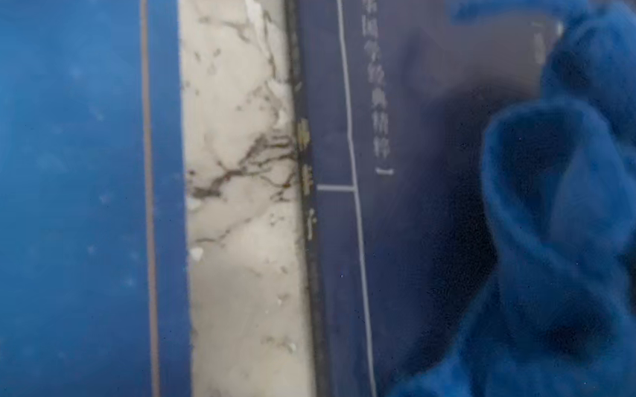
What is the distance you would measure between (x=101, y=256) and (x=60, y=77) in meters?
0.03

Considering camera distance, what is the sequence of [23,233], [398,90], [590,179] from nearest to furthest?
[23,233], [590,179], [398,90]

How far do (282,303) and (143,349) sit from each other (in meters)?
0.03

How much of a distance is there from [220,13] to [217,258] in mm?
48

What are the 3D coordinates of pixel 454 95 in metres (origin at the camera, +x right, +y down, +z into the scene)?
(0.034, -0.023, 0.124)

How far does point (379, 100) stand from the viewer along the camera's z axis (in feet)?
0.37

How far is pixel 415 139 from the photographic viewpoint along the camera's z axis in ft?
0.38

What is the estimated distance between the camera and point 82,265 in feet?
0.25

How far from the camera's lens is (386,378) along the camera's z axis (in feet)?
0.33

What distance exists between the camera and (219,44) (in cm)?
10.6

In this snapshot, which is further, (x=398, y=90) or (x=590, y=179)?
(x=398, y=90)

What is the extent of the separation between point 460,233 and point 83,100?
0.08m

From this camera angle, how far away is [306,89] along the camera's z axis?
0.345ft

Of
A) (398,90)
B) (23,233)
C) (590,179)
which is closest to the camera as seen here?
(23,233)

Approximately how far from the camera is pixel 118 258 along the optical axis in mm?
78

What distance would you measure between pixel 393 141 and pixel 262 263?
3.9 cm

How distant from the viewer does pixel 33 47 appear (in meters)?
0.08

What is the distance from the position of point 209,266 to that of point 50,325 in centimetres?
3.0

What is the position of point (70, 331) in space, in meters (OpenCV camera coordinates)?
(-0.036, 0.018, 0.073)

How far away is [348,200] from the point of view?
104 mm

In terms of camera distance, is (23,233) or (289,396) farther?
(289,396)

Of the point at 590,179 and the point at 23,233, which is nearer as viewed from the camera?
the point at 23,233

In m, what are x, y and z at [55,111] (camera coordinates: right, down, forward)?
(-0.040, -0.012, 0.080)
